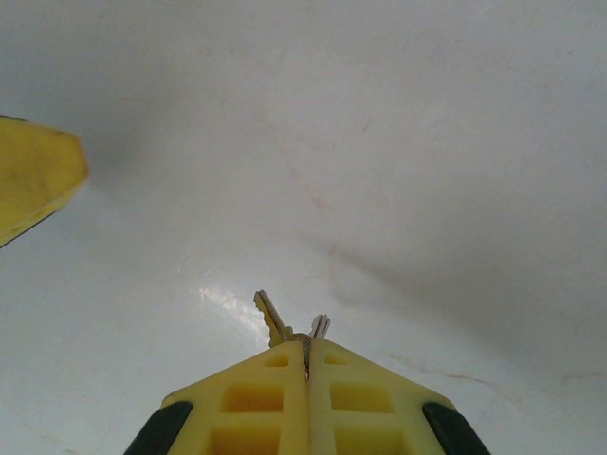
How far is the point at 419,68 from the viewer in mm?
129

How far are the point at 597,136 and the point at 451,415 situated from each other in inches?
3.94

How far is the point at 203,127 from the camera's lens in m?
0.163

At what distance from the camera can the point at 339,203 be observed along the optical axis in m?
0.141

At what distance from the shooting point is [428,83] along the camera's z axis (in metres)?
0.128

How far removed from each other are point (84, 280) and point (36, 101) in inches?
4.06

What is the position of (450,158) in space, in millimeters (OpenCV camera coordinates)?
(51, -23, 126)

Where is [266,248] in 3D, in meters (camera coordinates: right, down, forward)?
(-0.014, 0.009, 0.153)

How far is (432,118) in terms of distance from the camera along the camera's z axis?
0.128m

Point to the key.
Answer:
(270, 318)

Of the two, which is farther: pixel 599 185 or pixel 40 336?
pixel 40 336

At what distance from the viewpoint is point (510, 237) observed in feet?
0.393

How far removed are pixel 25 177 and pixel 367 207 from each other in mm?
115

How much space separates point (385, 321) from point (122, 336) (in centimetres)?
13.2

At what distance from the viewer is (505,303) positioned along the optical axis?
0.121 metres

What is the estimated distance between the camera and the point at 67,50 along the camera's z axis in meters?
0.193

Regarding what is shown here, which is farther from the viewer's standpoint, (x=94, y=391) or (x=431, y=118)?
(x=94, y=391)

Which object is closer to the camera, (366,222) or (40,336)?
(366,222)
